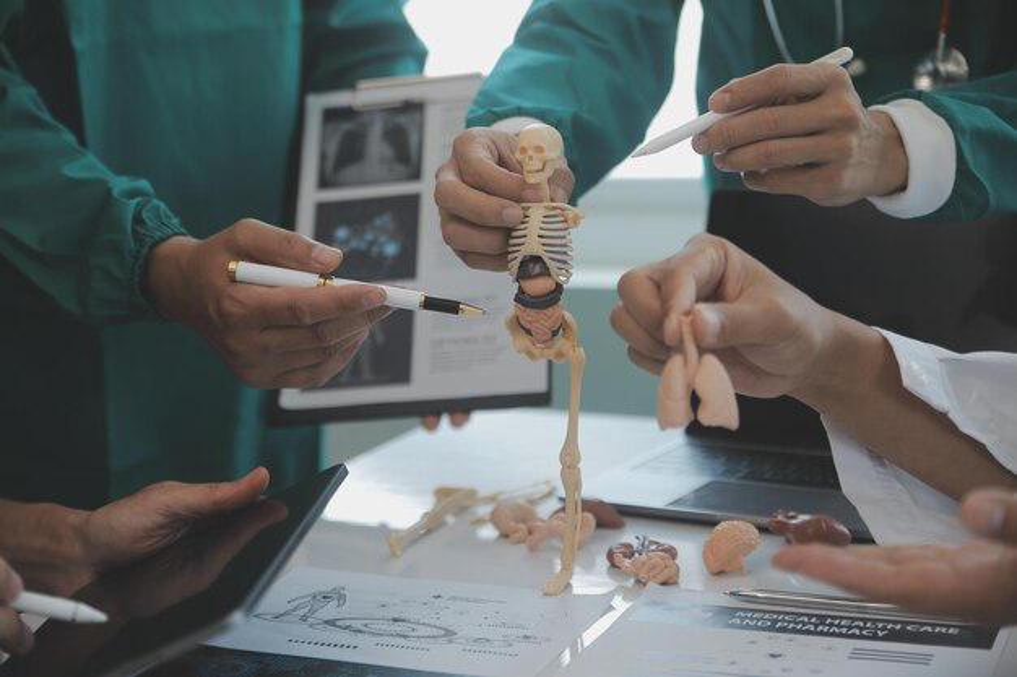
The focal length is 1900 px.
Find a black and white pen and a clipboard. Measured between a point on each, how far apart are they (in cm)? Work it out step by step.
Black and white pen: pixel (327, 281), depth: about 112.5 cm
Clipboard: pixel (402, 249), depth: about 143.4 cm
Difference in the image plane: about 4.3 cm
Depth difference = 143.4 - 112.5 = 30.9 cm
Distance = sqrt(difference in the image plane^2 + depth difference^2) = sqrt(4.3^2 + 30.9^2) = 31.2 cm
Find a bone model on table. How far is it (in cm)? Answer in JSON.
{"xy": [548, 312], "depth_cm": 104.5}
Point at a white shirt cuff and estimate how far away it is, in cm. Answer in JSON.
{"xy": [921, 159], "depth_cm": 113.5}
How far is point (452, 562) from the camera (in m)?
1.16
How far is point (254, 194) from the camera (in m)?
1.47
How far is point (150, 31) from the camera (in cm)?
139.6
